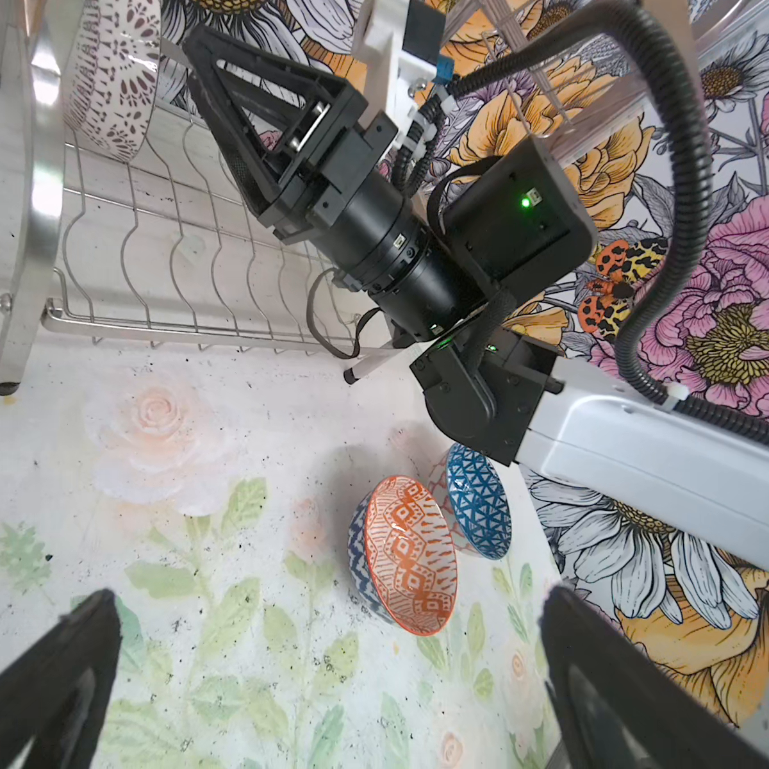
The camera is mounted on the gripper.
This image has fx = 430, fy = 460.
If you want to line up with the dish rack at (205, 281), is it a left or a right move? Left.
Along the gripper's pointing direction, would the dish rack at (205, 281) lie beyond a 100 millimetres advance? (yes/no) Yes.
